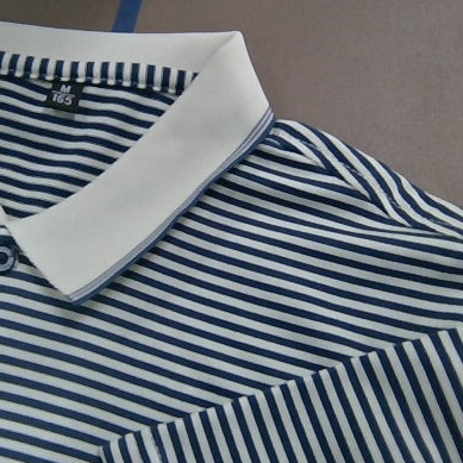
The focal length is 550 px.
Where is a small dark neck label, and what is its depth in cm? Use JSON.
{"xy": [62, 98], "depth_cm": 23.9}
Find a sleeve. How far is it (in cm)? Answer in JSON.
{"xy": [421, 429], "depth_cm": 19.4}
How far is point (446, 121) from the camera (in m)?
0.234
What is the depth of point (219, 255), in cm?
22.0
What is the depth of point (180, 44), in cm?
24.2
